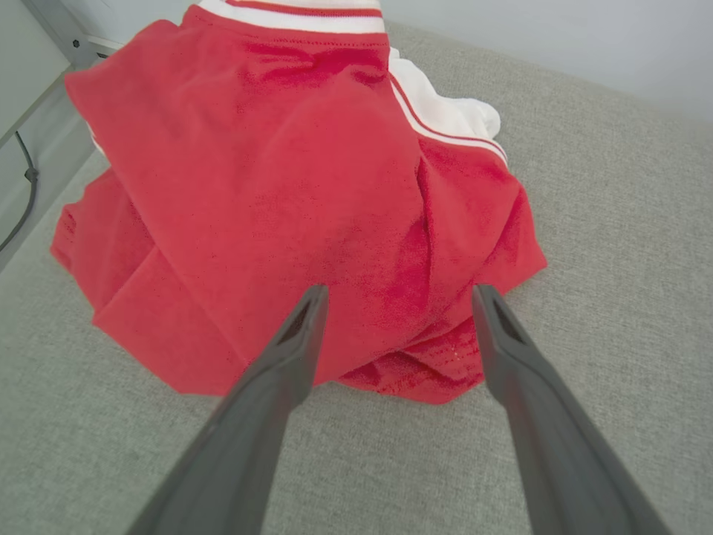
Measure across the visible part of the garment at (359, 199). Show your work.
Actual size: about 21.3 cm
Opposite edges: (84, 190), (530, 206)
Size in the image = sqrt((530 - 84)^2 + (206 - 190)^2) = 446 px
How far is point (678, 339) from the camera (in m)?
0.165
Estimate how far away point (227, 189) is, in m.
0.139
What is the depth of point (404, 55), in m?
0.254
